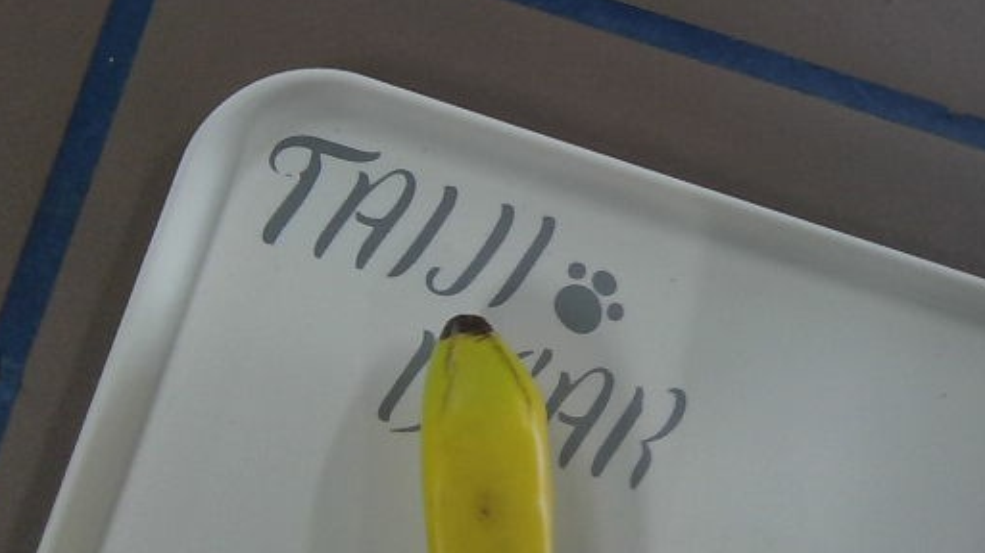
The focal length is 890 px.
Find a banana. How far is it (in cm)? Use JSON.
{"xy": [484, 413], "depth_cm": 21.0}
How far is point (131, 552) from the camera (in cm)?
22.1
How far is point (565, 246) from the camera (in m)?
0.249
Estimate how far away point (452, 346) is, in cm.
21.7
